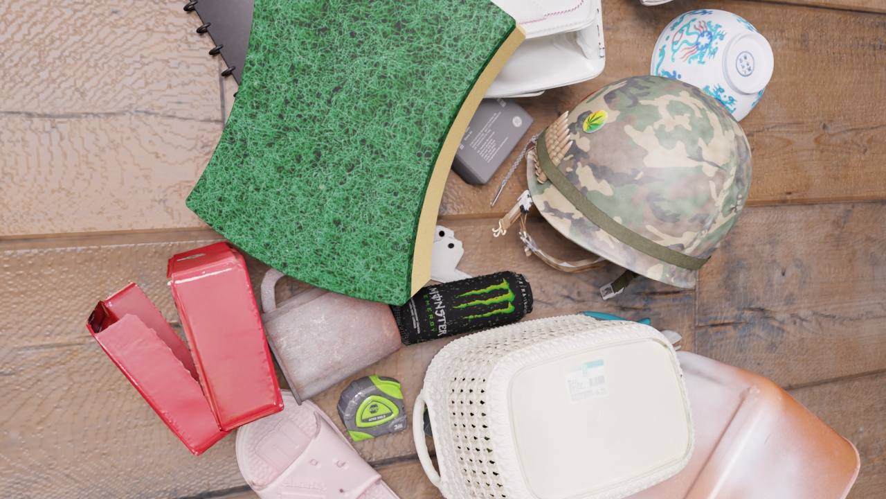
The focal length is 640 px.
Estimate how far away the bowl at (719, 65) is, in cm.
71.1
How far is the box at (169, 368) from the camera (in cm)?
50.4
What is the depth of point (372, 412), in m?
0.603
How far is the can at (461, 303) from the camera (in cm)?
62.6
